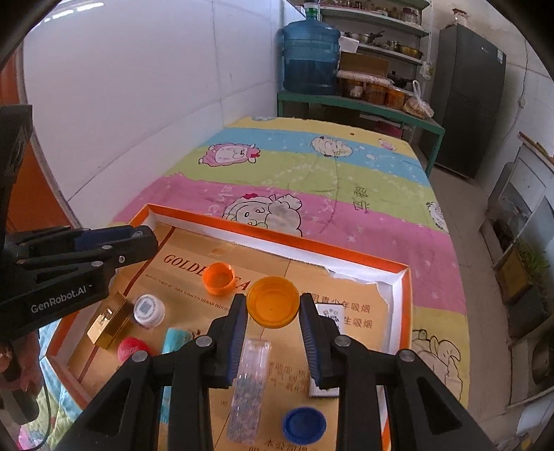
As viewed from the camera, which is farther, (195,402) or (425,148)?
(425,148)

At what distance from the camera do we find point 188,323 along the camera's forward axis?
162 mm

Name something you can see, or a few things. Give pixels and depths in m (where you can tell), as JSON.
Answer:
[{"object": "blue water jug", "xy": [311, 61]}, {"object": "small orange cap", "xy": [218, 278], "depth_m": 0.194}, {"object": "gold block", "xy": [107, 324], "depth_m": 0.137}, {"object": "clear glitter tube", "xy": [250, 385]}, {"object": "teal tube", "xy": [174, 345]}, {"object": "code label", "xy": [149, 310], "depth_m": 0.155}]

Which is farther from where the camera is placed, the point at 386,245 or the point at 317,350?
the point at 386,245

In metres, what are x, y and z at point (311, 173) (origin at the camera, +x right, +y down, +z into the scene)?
(0.056, -0.084, 0.338)

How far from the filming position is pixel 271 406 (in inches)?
4.52

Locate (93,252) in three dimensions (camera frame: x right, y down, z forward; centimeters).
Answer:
(-10.5, 1.3, 9.0)

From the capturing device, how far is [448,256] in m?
0.22

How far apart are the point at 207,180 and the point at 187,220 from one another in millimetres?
121

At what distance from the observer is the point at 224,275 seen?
197 mm

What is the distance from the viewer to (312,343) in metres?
0.08

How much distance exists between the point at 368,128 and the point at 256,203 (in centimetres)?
154.4

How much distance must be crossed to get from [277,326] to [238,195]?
0.711 ft

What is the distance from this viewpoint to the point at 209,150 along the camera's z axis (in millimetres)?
417

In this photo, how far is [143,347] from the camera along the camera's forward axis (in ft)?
0.44

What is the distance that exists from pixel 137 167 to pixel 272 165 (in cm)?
23.6

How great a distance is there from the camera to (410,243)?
0.23m

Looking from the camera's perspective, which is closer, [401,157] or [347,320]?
[347,320]
